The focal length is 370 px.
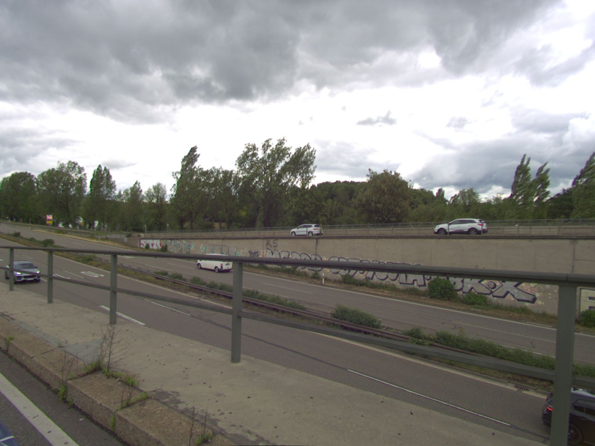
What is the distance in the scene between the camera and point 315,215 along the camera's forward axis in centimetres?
5457

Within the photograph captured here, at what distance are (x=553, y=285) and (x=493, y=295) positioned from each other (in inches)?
157

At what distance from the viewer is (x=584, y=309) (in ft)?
89.3

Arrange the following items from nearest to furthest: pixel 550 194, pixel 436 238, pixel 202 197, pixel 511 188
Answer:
1. pixel 436 238
2. pixel 511 188
3. pixel 550 194
4. pixel 202 197

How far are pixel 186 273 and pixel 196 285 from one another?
1240 centimetres

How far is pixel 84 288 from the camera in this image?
3065 centimetres

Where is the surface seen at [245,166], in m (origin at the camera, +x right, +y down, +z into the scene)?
(-9.42, -9.94, 66.77)

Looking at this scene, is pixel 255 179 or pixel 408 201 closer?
pixel 408 201

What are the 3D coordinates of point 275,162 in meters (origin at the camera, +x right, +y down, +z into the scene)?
(-3.89, -10.05, 63.78)

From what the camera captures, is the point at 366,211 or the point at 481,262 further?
the point at 366,211

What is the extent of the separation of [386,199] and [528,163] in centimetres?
1431

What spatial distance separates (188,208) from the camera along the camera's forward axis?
67628mm

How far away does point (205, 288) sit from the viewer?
29.8 metres

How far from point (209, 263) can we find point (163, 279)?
970 centimetres

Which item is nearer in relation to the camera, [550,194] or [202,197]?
[550,194]

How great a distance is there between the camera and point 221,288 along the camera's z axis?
2871 cm

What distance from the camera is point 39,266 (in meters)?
42.0

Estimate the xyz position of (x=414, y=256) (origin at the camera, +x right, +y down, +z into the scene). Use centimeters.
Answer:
(1049, 292, 3435)

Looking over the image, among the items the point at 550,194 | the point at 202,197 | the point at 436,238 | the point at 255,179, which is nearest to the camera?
the point at 436,238

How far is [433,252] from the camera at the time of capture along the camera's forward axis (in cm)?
3335

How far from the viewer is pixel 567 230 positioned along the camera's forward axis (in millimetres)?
33158

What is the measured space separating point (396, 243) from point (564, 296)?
1268cm

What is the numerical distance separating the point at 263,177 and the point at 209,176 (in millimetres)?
9469
